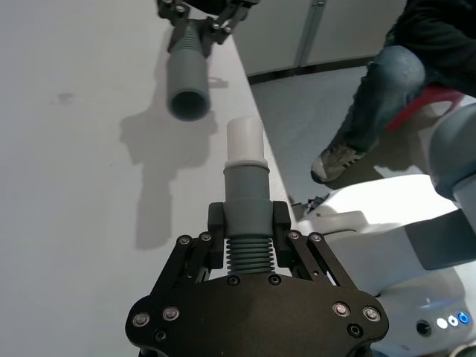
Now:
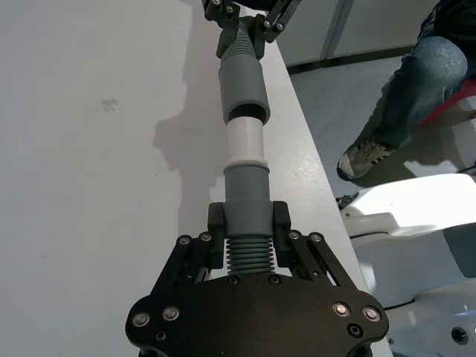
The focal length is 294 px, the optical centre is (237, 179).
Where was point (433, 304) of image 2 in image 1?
[398, 298]
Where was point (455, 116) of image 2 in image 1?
[420, 122]
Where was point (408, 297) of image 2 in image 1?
[375, 292]
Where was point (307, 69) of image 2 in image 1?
[282, 76]
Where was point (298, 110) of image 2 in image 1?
[251, 104]
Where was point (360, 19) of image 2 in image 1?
[330, 29]
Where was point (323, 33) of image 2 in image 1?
[295, 42]
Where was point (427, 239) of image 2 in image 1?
[390, 235]
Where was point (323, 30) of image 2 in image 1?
[296, 38]
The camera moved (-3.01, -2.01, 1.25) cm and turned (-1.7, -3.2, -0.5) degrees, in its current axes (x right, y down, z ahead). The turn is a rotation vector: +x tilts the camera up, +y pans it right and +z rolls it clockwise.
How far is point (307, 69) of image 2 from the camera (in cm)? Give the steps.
Match in image 1: (282, 76)
Lens distortion: small
Without the rotation = (282, 76) rotated by (1.7, 3.2, 0.5) degrees = (301, 65)
Shift in x = 301 - 307 = -6 px, too small to triangulate
Depth: about 133.7 cm
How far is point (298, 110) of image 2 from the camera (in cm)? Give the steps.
Match in image 1: (251, 104)
Lens distortion: small
Without the rotation = (251, 104) rotated by (1.7, 3.2, 0.5) degrees = (268, 94)
Shift in x = 268 - 298 = -30 px
Pixels from centre = 268 - 237 = 31 px
Depth = (focal length * move right - pixels from centre * move ahead) / shift = (294 * (-3.01) - 31 * 1.25) / (-30) = (-884.94 - 38.75) / (-30) = -923.69 / (-30) = 30.8 cm
